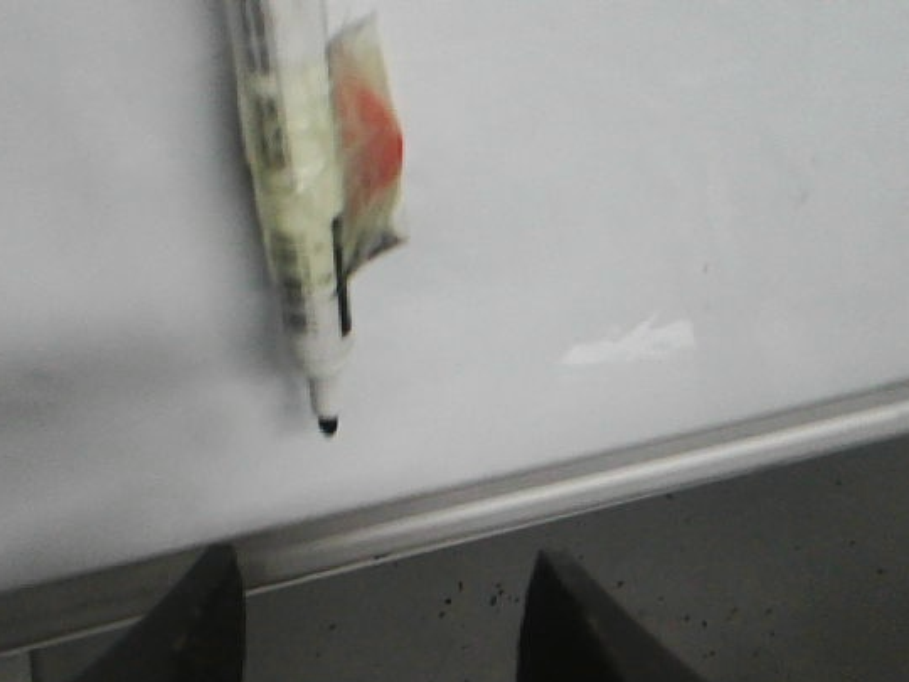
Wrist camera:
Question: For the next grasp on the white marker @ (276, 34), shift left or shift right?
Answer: Measured against the claw, the white marker lies left.

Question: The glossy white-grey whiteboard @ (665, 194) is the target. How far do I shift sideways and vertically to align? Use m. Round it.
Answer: To face the glossy white-grey whiteboard head-on, the hand should translate 0.06 m right and 0.04 m up.

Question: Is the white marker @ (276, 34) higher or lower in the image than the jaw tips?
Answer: In the image, the white marker @ (276, 34) appears higher than the jaw tips.

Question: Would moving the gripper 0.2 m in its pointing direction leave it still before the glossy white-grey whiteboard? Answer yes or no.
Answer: No

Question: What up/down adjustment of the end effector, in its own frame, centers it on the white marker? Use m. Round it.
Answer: Relative to where the jaws point in the wrist view, the white marker is 0.07 m up.

